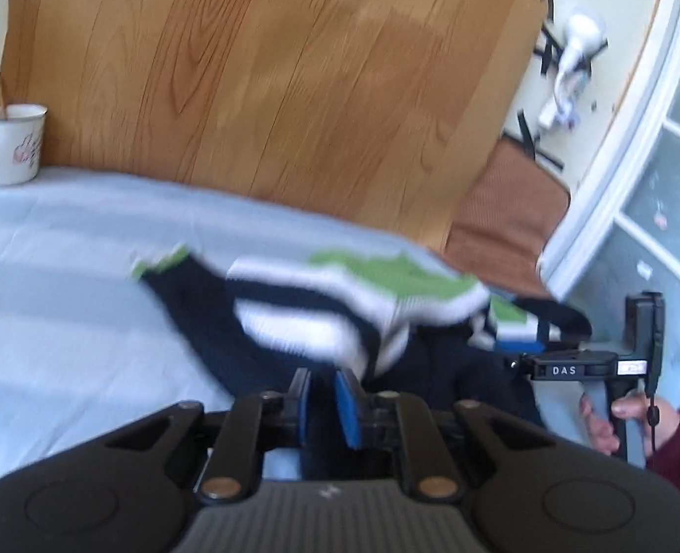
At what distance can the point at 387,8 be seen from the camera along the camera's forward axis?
0.400 m

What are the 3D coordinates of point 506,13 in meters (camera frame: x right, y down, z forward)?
(0.270, -0.427, 0.433)

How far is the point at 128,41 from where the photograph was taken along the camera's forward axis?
0.317 m

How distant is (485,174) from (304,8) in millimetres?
412

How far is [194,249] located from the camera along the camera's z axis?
356 mm

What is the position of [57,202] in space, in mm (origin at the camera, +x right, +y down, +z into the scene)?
(-316, -88, 317)

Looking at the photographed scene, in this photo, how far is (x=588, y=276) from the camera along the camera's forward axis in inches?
29.22

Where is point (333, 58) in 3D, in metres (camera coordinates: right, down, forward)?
(-0.007, -0.291, 0.431)

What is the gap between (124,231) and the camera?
330 mm

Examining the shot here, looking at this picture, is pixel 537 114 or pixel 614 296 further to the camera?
pixel 614 296

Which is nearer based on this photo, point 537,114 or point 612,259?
point 537,114

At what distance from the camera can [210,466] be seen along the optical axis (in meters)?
0.064

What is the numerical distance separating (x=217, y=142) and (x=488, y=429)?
0.473 m

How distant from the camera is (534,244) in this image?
77.5 cm

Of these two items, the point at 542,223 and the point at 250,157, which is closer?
the point at 250,157

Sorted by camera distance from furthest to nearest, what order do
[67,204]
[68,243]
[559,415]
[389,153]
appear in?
[389,153] → [559,415] → [67,204] → [68,243]

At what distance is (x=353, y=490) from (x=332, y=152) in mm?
507

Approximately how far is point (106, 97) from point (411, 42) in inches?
16.31

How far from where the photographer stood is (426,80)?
47.8 centimetres

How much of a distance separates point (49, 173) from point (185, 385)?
37.5cm

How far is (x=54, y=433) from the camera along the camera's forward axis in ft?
0.483

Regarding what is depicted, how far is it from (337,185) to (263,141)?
5.29 inches

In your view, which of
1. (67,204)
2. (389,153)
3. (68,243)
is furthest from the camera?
(389,153)
